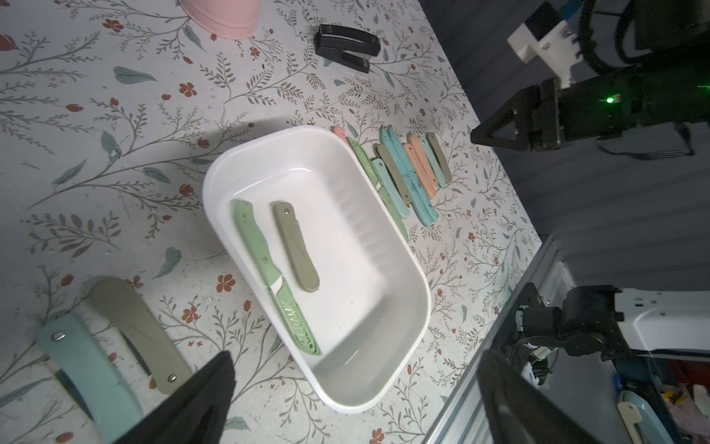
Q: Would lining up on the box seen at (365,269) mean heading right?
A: yep
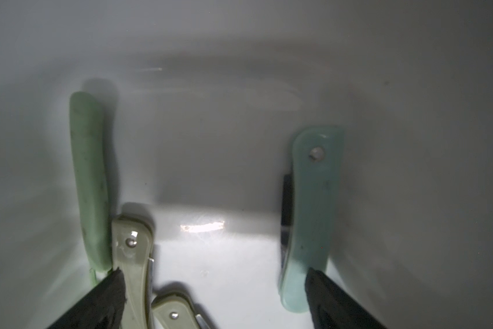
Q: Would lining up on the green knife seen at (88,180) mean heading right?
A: nope
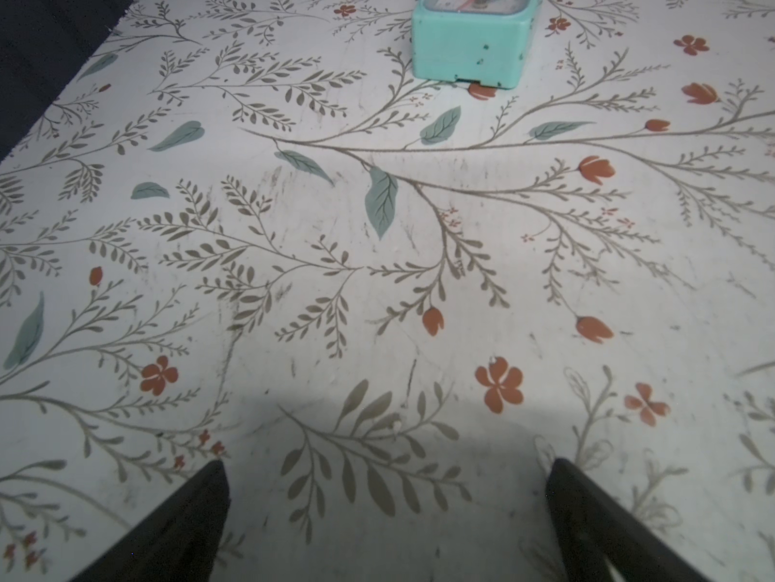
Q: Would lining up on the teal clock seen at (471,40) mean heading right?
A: yep
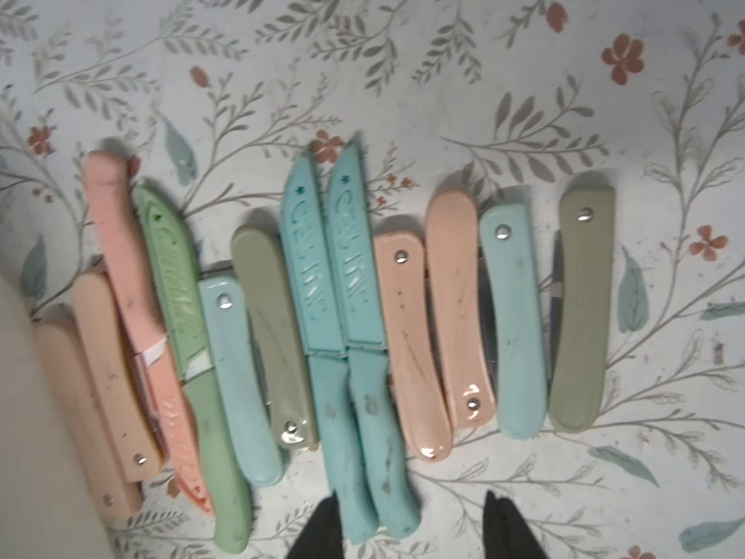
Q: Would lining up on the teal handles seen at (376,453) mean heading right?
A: nope
